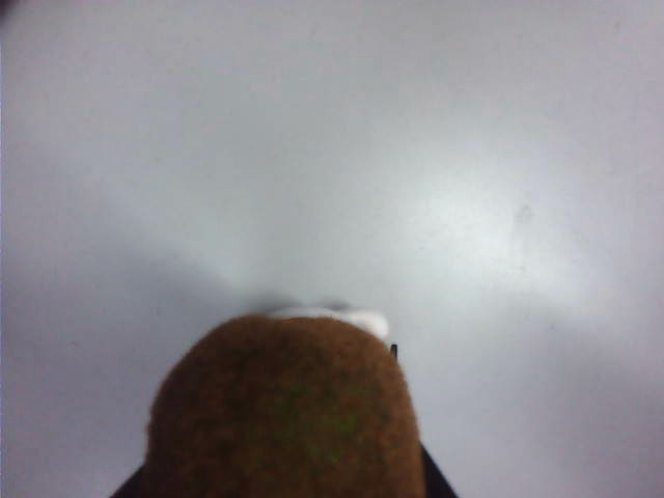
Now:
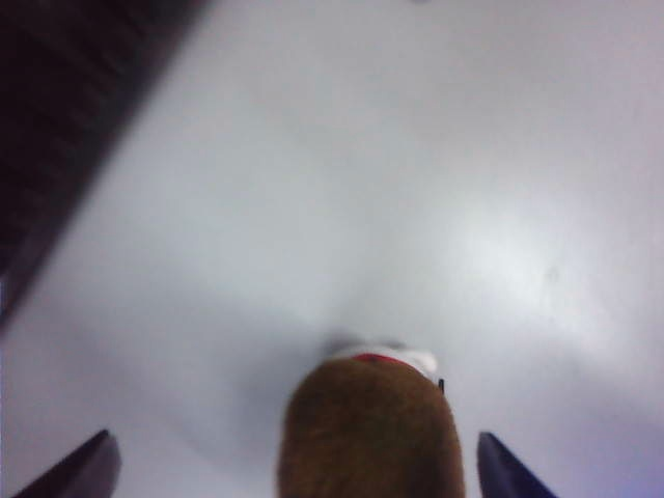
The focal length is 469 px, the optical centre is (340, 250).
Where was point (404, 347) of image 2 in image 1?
[347, 308]
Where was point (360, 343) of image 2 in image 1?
[292, 305]
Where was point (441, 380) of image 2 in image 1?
[394, 345]
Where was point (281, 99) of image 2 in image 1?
out of view
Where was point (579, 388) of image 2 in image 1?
[555, 347]
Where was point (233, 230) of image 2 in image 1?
[122, 168]
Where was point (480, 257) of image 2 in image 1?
[438, 195]
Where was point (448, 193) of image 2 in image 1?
[397, 115]
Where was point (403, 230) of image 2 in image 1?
[342, 164]
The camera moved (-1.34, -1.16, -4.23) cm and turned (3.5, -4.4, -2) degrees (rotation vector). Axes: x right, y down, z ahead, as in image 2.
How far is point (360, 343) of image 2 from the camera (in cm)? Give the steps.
Match in image 1: (292, 305)
Lens distortion: small
With the camera's turn undone = (292, 305) rotated by (-3.5, 4.4, 2) degrees = (326, 333)
Disparity in x = 326 − 360 = -34 px
Pixels from centre = 326 − 340 = -14 px
Depth = (focal length × move right − pixels from centre × move ahead) ÷ disparity = (469 × (-1.34) − (-14) × (-4.23)) ÷ (-34) = (-628.46 − 59.22) ÷ (-34) = -687.68 ÷ (-34) = 20.2 cm
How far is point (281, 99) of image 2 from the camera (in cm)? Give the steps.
Match in image 1: out of view, so can't triangulate
Depth ≈ 21.3 cm
